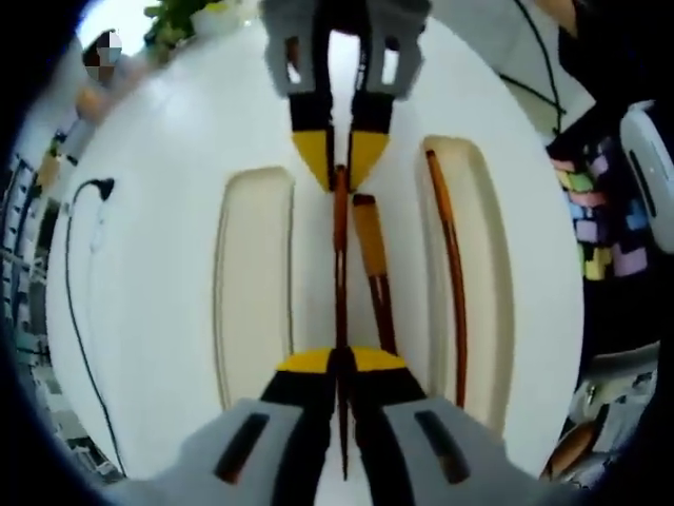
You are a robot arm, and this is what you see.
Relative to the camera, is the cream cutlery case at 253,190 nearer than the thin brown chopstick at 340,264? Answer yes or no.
no
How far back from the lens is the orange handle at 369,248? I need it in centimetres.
13.4 cm
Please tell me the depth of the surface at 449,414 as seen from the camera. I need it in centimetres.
4.8 cm
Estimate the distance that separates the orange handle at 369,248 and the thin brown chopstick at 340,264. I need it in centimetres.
2.0 cm
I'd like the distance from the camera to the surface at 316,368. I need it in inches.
3.3 in
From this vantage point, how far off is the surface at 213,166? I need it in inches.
6.5 in
